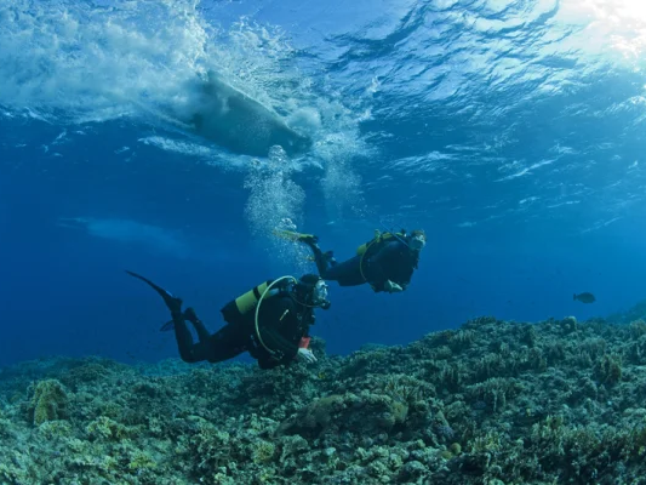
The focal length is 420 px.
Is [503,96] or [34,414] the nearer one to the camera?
[34,414]

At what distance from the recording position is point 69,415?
262 inches

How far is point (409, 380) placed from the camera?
7.11 metres

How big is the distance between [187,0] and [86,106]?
30.5 ft

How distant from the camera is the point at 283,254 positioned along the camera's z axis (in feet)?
186

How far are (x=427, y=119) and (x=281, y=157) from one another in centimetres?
808

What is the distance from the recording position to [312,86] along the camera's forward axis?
16.1 meters

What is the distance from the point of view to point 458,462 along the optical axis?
3.67 metres

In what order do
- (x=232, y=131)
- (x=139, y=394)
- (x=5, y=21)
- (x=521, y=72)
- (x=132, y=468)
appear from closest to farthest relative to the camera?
(x=132, y=468)
(x=139, y=394)
(x=5, y=21)
(x=521, y=72)
(x=232, y=131)

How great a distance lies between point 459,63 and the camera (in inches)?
595

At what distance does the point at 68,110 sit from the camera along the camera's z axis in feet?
61.2

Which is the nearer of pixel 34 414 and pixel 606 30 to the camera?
pixel 34 414

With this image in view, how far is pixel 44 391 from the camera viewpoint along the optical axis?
6.68 m

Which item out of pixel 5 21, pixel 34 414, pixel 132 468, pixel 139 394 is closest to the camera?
pixel 132 468

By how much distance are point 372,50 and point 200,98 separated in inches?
287

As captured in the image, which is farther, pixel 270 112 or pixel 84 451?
pixel 270 112

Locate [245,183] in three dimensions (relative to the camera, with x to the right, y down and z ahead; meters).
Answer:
(-5.35, -4.05, 29.01)

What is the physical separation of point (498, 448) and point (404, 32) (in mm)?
12387

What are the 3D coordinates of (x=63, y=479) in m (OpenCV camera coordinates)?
(-2.37, 2.16, 3.82)

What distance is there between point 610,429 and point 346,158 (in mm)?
20932

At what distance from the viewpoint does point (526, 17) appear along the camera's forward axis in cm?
1275

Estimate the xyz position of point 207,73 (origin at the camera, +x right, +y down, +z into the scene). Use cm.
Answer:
(-412, -605, 1504)

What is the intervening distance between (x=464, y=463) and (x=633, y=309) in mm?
32172
